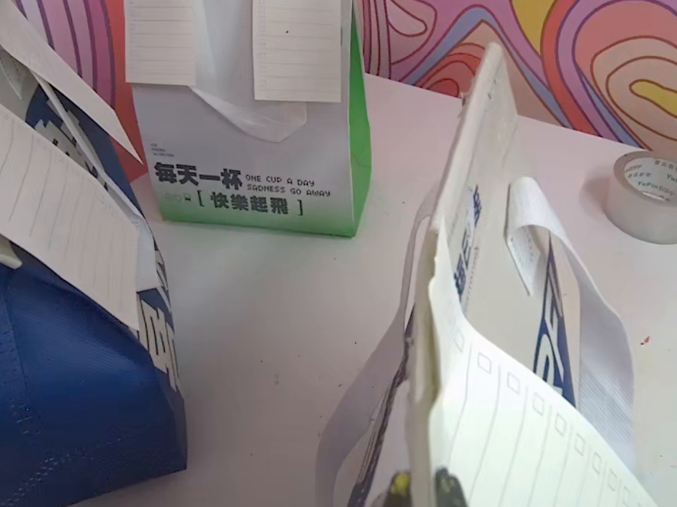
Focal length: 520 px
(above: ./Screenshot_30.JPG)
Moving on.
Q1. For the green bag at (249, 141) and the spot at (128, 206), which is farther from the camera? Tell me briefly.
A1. The green bag at (249, 141), I'd say.

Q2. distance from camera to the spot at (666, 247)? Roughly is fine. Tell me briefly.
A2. 488mm.

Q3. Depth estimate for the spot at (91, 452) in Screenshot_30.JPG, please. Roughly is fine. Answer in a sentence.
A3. It's about 330mm away.

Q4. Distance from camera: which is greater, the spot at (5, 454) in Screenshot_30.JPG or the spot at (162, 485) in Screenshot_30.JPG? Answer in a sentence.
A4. The spot at (162, 485) in Screenshot_30.JPG lies farther out.

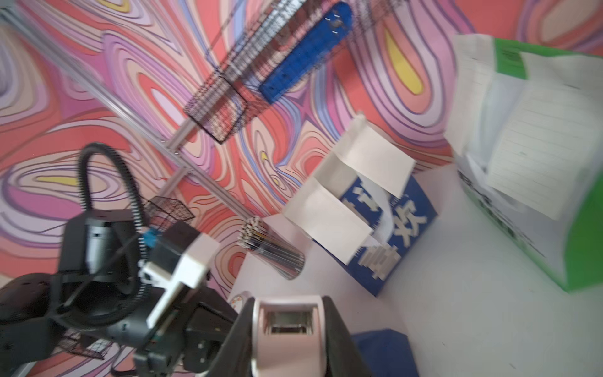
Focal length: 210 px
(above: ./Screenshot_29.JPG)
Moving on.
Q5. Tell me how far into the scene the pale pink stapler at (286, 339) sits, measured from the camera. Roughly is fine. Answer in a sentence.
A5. I'd say 81mm.

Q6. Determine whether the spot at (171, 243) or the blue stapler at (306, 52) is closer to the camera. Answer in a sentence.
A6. It's the spot at (171, 243).

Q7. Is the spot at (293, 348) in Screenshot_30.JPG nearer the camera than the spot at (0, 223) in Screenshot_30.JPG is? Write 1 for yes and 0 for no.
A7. 0

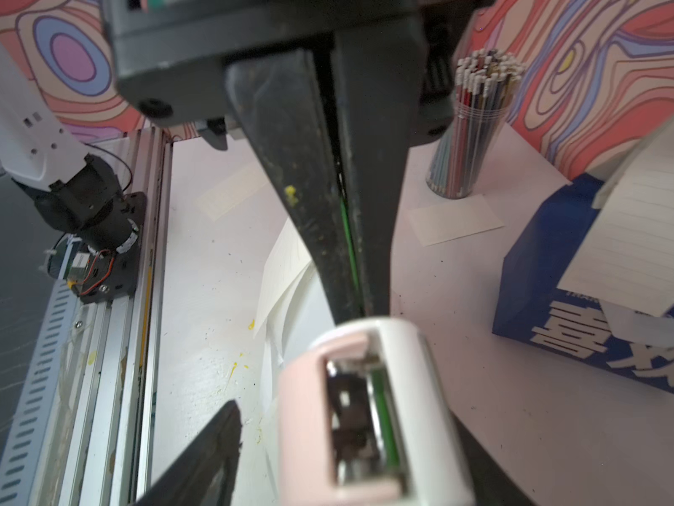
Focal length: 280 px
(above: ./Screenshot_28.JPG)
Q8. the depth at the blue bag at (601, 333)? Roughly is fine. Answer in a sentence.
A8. It's roughly 290mm from the lens.

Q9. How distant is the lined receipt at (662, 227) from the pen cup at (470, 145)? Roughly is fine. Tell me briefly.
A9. Estimated: 256mm.

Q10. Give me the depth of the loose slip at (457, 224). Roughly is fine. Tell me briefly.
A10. Around 465mm.

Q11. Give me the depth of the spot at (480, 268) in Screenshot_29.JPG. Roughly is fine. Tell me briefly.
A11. Roughly 338mm from the viewpoint.

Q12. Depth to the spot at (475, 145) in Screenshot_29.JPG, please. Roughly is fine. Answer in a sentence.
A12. That's 284mm.

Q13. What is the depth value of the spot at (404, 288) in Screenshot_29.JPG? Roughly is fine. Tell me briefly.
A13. Roughly 393mm from the viewpoint.

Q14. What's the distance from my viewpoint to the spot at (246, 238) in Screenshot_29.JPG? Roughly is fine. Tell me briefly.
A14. 523mm or so.

